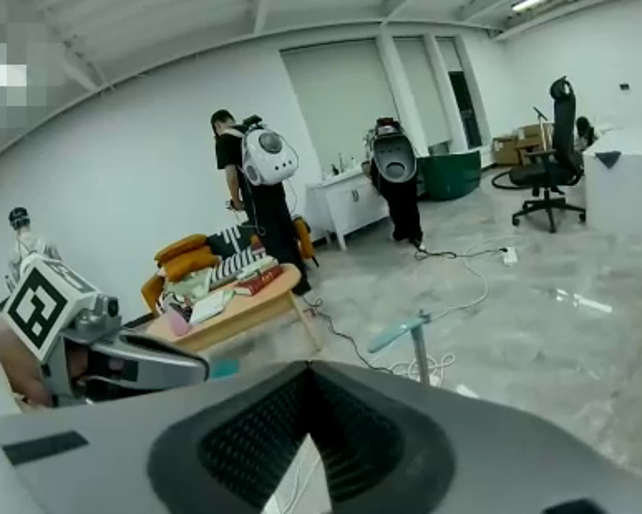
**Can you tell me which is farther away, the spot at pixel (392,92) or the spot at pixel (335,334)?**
the spot at pixel (392,92)

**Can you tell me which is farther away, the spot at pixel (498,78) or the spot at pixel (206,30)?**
the spot at pixel (498,78)

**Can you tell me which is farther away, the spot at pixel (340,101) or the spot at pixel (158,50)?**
the spot at pixel (340,101)

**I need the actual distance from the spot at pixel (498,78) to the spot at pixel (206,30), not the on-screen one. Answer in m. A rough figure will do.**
around 4.7 m

